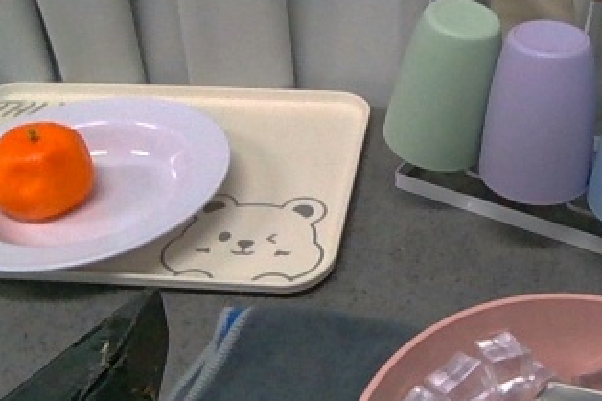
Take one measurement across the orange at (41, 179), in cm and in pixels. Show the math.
Physical size ≈ 7.3 cm
Edge pixels: (18, 125), (57, 215)
Apparent size = √((57 − 18)² + (215 − 125)²) = 98 px
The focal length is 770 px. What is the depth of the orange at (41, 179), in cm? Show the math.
Depth = focal length × physical size / apparent size = 770 × 7.3 / 98 = 57.4 cm
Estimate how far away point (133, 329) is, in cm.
8.9
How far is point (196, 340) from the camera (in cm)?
48.4
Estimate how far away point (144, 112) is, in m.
0.670
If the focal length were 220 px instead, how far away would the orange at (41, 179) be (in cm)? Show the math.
Depth = focal length × physical size / apparent size = 220 × 7.3 / 98 = 16.4 cm
